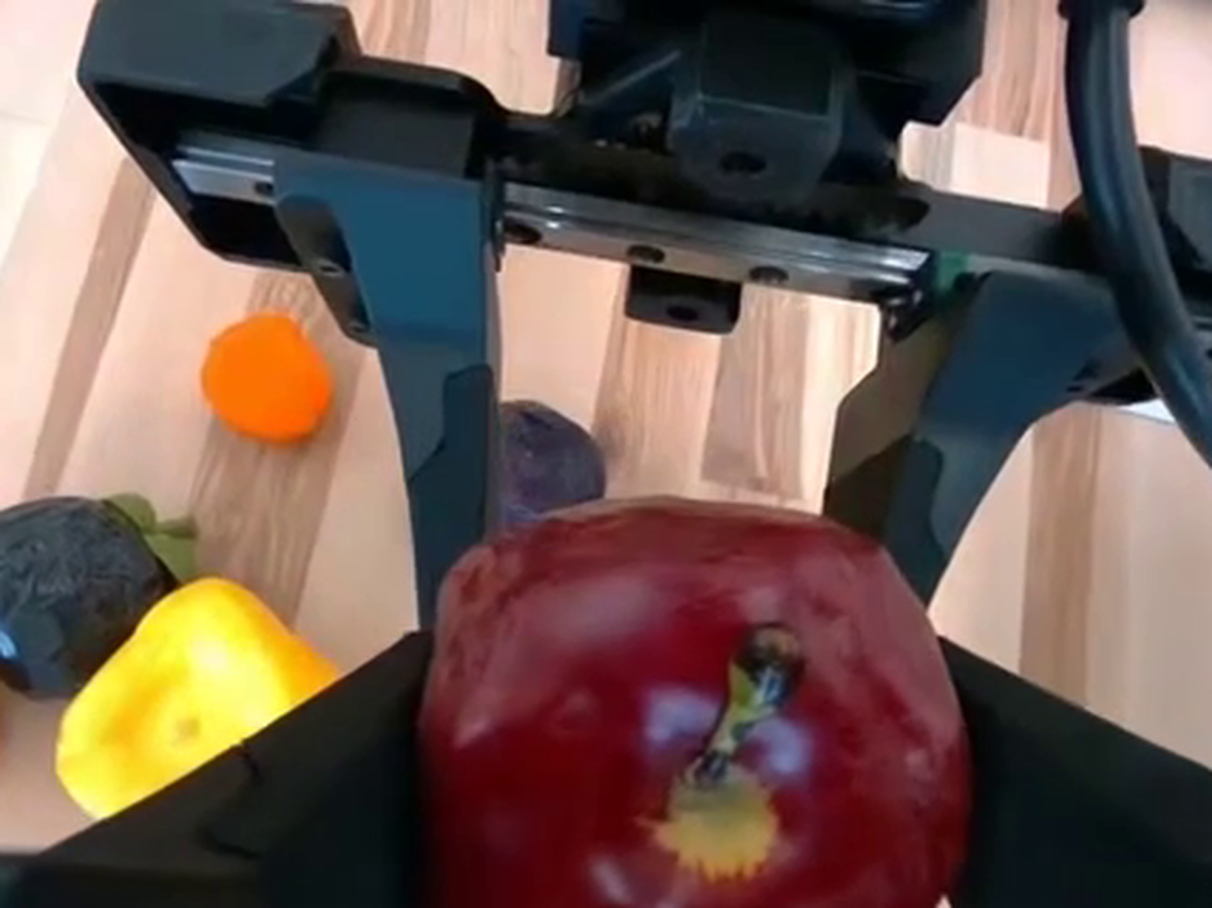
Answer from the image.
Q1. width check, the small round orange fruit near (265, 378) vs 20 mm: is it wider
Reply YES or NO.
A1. YES

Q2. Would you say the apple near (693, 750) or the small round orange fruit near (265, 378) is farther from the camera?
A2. the small round orange fruit

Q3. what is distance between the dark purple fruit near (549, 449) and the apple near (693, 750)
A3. 226 mm

